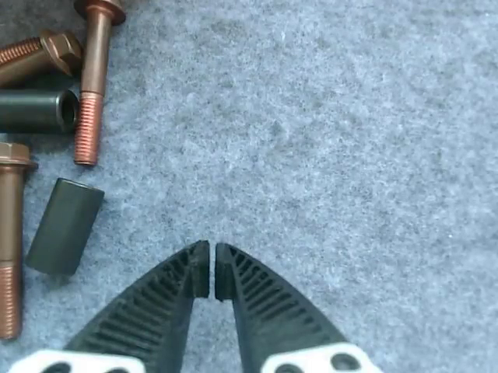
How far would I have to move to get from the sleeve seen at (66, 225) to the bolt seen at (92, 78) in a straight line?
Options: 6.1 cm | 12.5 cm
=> 6.1 cm
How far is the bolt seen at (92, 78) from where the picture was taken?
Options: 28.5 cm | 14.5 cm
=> 14.5 cm
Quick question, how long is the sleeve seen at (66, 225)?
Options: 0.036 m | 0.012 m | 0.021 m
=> 0.036 m
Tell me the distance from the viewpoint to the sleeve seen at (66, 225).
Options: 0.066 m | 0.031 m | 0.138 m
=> 0.138 m
